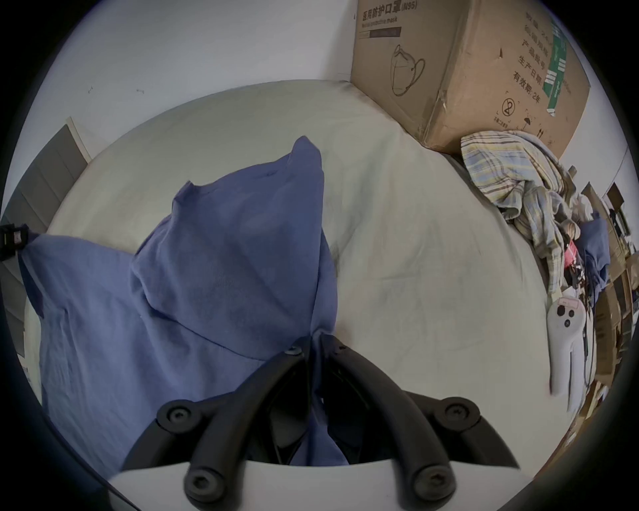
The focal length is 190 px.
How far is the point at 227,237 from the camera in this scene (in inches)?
5.39

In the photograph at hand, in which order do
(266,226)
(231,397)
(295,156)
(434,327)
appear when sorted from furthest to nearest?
(295,156), (266,226), (434,327), (231,397)

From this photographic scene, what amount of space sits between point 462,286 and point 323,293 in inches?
4.64

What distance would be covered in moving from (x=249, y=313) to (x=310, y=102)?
42.9 cm

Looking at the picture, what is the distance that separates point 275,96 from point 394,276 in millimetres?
509

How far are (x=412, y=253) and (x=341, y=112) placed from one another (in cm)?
31.4

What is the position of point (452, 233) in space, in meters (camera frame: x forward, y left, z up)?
(0.155, -0.129, 0.022)

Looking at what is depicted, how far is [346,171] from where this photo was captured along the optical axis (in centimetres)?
18.9

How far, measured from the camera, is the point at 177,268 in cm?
11.7

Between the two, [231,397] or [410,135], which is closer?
[231,397]

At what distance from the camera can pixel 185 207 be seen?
0.484ft

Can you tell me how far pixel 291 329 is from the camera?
10.9 cm

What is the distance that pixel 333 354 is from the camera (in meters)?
0.081

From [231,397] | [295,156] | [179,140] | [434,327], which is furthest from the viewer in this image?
[179,140]

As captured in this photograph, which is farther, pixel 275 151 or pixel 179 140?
pixel 179 140

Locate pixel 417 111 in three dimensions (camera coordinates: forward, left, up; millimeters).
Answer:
(245, -175, 260)

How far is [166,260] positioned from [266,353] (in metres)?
0.107

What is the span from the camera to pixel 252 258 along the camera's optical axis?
13.0cm

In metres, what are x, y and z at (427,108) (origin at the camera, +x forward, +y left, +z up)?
(0.217, -0.180, 0.246)

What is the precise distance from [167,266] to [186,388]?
9.2cm

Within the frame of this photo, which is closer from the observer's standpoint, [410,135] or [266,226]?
[266,226]

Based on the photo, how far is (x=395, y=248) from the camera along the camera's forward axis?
5.64 inches

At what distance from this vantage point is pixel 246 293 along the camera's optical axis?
0.385 ft
